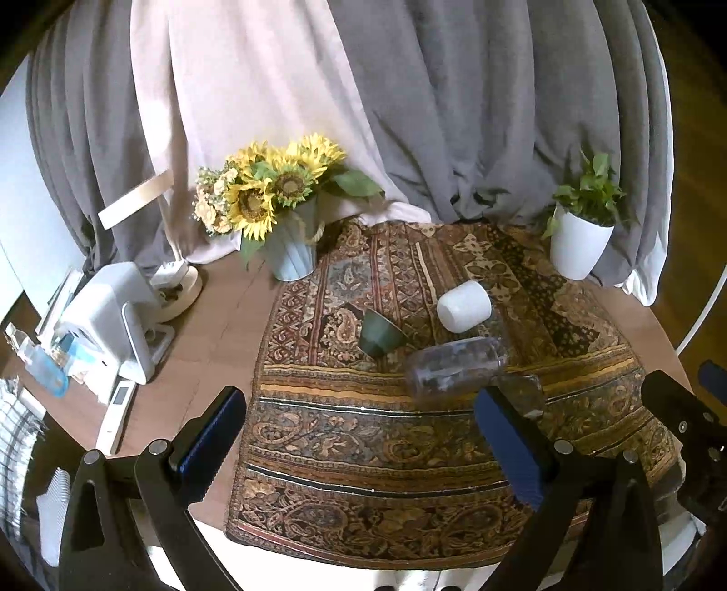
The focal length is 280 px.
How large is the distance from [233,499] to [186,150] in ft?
2.368

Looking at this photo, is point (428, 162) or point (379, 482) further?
point (428, 162)

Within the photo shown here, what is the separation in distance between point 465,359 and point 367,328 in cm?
13.7

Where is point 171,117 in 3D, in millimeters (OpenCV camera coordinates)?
(-430, -433, 412)

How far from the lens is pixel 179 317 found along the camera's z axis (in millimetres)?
517

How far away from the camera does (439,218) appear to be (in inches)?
24.22

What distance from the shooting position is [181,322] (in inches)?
19.76

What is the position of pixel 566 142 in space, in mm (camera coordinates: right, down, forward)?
(433, -348, 385)

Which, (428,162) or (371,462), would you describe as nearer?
(371,462)

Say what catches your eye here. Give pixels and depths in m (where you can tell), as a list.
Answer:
- remote (116, 416)
- patterned cloth (364, 446): 0.305 m
- white potted plant (580, 241): 0.410 m
- white cup (465, 306): 0.385 m
- dark green cup (380, 333): 0.367 m
- long clear glass (455, 368)

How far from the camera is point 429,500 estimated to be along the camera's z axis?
246 mm

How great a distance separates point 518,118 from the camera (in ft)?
1.149

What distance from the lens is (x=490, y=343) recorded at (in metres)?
0.322

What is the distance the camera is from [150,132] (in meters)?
0.409

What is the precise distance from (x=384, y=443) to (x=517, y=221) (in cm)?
56.2

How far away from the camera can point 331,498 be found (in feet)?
0.851

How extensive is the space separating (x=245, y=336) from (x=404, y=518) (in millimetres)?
375
